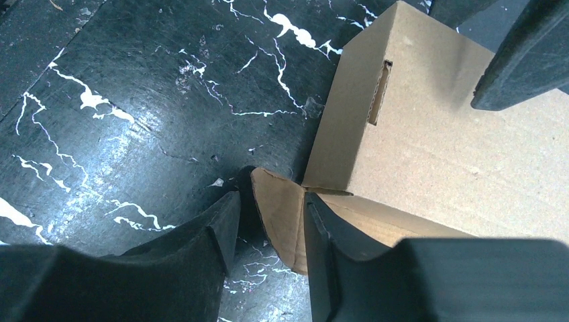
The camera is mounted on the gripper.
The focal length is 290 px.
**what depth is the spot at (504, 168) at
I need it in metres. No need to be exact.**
The spot at (504, 168) sits about 0.14 m away.

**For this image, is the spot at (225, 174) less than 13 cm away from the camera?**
no

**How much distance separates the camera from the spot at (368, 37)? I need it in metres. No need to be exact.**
Its depth is about 0.15 m.

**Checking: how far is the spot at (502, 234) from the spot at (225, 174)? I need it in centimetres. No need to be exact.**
14 cm or so.

